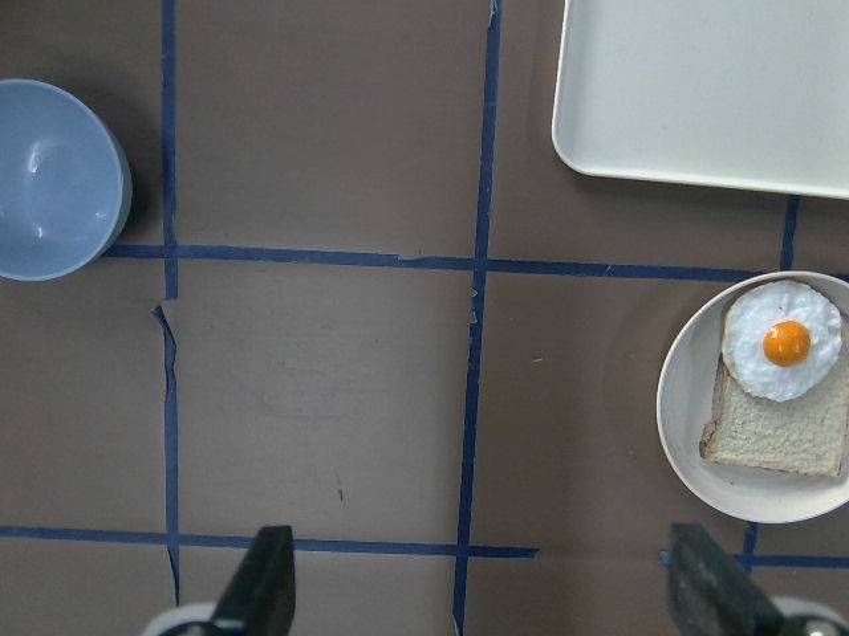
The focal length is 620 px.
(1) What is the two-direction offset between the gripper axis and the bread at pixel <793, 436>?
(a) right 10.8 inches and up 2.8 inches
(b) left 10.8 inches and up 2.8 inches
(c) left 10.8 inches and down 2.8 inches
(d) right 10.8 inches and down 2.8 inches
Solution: (d)
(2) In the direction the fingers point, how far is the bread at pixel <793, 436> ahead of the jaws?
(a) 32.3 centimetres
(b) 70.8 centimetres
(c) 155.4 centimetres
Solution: (a)
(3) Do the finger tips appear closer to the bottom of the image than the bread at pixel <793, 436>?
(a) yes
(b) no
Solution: (a)
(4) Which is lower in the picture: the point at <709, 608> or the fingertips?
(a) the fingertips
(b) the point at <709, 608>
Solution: (b)
